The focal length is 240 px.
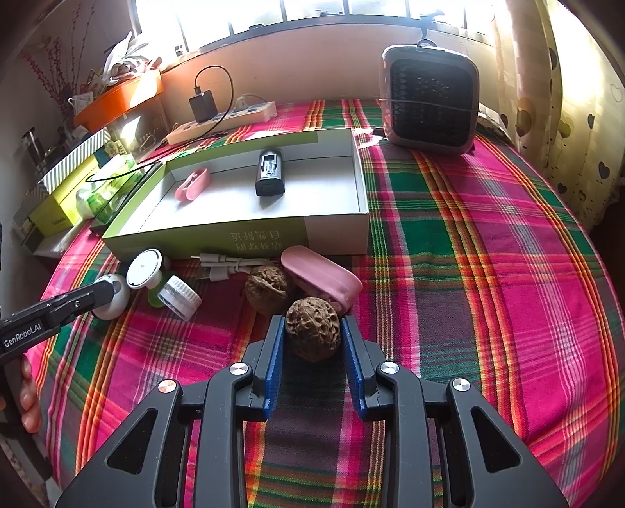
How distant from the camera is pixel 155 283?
145mm

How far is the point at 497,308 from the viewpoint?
11.7 centimetres

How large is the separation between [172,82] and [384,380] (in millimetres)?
765

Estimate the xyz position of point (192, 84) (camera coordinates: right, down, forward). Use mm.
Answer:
(-315, -471, 452)

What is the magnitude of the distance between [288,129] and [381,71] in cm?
18.2

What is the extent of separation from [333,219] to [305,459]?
129mm

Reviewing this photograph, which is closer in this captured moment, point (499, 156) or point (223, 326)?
point (223, 326)

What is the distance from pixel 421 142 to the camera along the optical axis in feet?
0.763

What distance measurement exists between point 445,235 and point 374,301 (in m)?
0.081

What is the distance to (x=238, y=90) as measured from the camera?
18.51 inches

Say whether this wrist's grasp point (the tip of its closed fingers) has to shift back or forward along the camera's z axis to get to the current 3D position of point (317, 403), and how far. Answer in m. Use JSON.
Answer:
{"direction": "back", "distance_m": 0.025}

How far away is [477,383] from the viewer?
9.3cm

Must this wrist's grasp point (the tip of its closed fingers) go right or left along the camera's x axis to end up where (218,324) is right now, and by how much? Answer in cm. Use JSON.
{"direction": "left", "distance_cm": 5.9}

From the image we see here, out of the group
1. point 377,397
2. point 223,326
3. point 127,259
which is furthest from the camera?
point 127,259

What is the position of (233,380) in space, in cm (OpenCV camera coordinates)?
(-2.6, 4.0, 7.1)

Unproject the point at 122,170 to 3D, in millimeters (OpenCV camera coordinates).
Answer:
(-340, -166, 312)

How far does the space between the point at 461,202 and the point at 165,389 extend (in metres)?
0.240

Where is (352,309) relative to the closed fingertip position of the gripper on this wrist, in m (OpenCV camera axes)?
(0.023, -0.009, 0.006)

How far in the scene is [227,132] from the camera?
393 mm

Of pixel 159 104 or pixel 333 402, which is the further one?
pixel 159 104

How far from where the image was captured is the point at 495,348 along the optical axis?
0.102m

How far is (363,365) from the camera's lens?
7.9cm

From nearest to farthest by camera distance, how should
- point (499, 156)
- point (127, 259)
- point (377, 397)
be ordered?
point (377, 397)
point (127, 259)
point (499, 156)

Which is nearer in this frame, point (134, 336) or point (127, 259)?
point (134, 336)

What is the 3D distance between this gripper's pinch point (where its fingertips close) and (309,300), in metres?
0.024

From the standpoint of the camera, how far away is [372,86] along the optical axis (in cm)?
42.6

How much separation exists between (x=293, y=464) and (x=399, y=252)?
14.3cm
